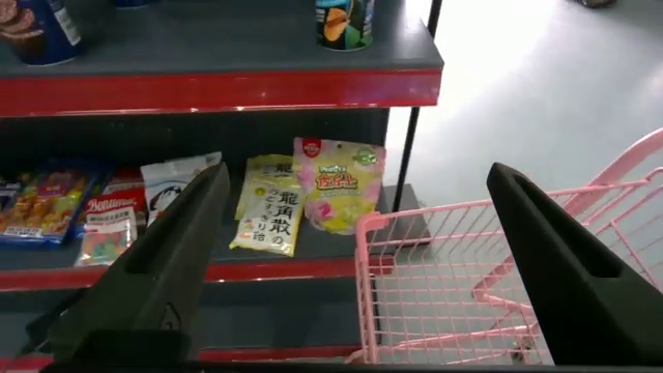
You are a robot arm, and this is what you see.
Does the photo show a pink bag?
Answer:
Yes
Need to know if the point at <596, 75> is further from the camera than the yellow bag at <270, 207>.
Answer:
Yes
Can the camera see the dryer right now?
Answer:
No
